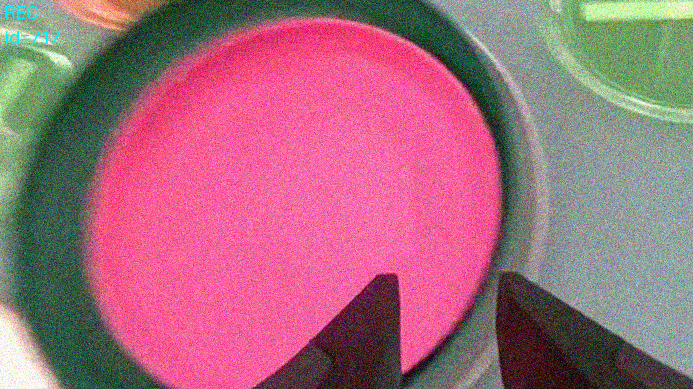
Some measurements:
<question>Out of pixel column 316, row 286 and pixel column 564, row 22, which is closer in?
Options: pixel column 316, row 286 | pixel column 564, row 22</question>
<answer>pixel column 316, row 286</answer>
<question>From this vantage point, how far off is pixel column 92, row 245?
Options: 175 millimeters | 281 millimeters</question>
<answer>281 millimeters</answer>
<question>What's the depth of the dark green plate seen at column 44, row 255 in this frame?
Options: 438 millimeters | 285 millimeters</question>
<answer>285 millimeters</answer>
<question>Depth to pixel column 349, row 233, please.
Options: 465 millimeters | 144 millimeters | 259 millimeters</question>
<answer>259 millimeters</answer>
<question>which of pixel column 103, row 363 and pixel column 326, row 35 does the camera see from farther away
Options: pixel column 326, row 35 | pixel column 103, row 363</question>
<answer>pixel column 326, row 35</answer>
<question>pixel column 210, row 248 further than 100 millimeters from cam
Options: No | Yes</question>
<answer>Yes</answer>
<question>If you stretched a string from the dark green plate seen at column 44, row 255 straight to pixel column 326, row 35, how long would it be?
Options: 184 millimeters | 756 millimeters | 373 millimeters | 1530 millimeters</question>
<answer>184 millimeters</answer>
